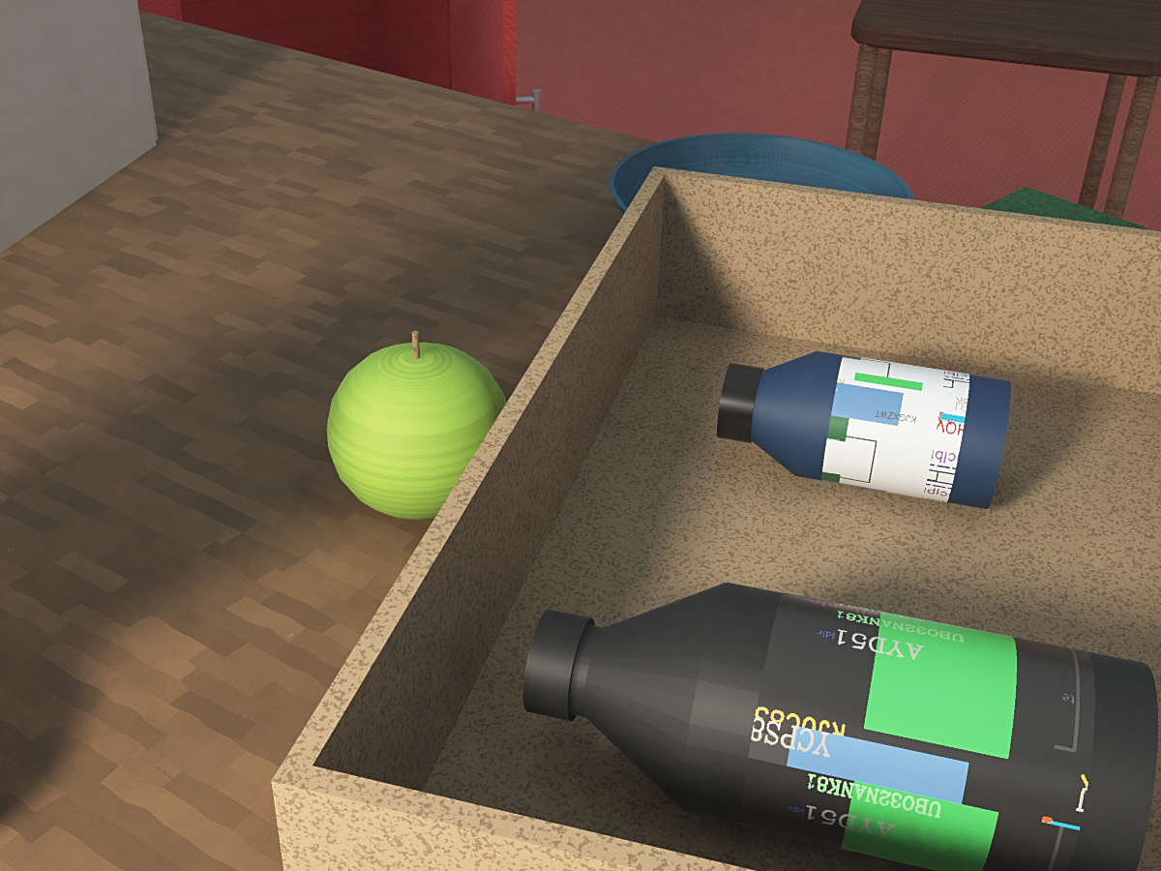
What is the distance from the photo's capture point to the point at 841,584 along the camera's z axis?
477 millimetres

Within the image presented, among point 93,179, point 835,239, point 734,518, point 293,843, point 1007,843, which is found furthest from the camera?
point 93,179

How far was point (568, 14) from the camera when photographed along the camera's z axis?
139.13 inches

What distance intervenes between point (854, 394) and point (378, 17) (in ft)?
5.270

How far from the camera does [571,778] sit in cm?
39.8

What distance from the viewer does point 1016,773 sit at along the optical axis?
1.093 feet

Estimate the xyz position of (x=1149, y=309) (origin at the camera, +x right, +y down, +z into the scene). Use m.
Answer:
(0.242, -0.054, 0.574)

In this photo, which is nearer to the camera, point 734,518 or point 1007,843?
point 1007,843

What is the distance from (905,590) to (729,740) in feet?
0.489

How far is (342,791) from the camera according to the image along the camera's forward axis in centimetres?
29.8

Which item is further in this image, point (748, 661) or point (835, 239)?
point (835, 239)

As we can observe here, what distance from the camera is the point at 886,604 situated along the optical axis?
468 mm

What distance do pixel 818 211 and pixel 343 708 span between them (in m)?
0.355

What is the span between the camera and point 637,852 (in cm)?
28.6

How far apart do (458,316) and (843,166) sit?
0.803 feet

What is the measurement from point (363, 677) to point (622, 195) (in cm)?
42.6

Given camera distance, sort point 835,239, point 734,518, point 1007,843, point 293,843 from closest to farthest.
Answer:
point 293,843 → point 1007,843 → point 734,518 → point 835,239

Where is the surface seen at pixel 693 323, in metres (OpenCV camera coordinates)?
(0.053, -0.053, 0.636)

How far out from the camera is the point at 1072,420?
572 millimetres

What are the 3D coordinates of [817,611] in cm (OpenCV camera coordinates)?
(6.4, 4.7, 36.5)

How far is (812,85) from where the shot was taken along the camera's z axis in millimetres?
3102

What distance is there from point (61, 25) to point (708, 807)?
557 mm
